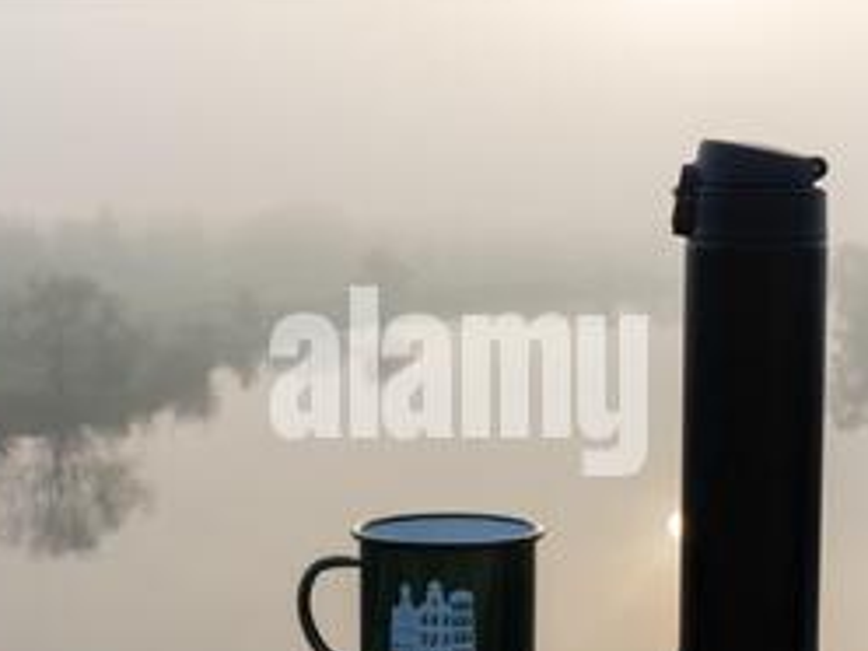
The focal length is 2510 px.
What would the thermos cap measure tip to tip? Lengthwise, the thermos cap comes in at around 61 millimeters.
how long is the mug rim A ruler laid along the mug rim would read about 83 millimeters.
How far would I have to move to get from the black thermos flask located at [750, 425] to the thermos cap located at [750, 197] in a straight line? The black thermos flask located at [750, 425] and the thermos cap located at [750, 197] sit about 95 millimeters from each other.
